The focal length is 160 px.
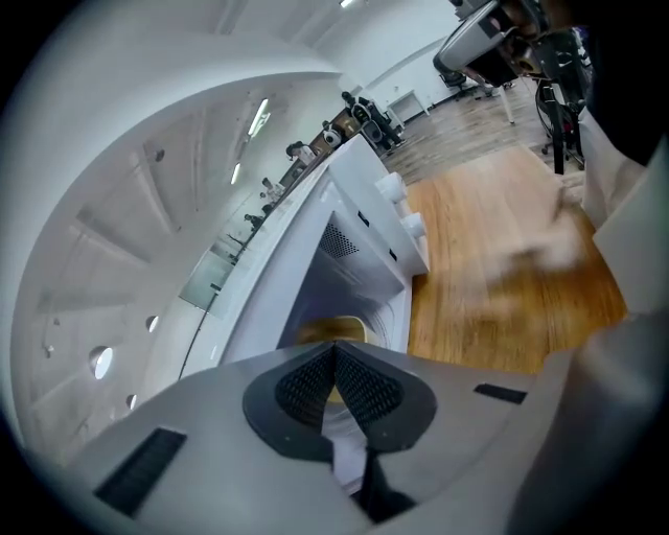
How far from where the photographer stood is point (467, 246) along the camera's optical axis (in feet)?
0.793

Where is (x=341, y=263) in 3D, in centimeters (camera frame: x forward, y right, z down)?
(23.9, 1.3, -0.4)

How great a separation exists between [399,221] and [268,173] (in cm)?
521.3

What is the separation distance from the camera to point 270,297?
0.310 ft

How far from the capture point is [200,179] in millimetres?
3144

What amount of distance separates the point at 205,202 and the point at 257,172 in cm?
190.1

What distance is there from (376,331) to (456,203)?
339mm

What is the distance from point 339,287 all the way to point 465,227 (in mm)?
283

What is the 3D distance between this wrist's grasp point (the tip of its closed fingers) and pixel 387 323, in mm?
151

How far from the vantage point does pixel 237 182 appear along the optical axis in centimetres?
411.7

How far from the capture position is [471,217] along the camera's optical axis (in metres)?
0.258

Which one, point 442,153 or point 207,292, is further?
point 207,292

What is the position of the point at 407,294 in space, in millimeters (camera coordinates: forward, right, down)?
(246, 122, 45)

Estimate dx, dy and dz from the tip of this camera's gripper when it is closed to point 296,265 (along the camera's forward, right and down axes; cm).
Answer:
(0.4, -3.5, -5.4)

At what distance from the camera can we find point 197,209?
3988 mm

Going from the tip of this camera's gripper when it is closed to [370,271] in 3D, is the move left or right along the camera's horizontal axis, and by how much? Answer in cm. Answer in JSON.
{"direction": "right", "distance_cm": 4.8}

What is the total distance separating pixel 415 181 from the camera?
1.703m

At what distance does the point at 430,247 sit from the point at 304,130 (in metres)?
5.138

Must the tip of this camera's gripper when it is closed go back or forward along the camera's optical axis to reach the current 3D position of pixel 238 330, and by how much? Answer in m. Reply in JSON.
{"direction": "back", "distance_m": 0.034}

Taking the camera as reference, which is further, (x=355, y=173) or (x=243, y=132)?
(x=243, y=132)

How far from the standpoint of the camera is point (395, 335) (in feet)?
0.700

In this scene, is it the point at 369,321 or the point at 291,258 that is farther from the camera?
the point at 369,321

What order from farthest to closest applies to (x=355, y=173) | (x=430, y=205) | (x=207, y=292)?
(x=207, y=292) → (x=430, y=205) → (x=355, y=173)

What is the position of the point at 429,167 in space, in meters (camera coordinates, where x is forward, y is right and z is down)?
(1.641, 1.220, -1.260)

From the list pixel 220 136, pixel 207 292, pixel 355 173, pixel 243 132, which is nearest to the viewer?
pixel 355 173

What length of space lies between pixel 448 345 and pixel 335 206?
0.808 feet

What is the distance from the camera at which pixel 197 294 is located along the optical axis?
3.726 meters
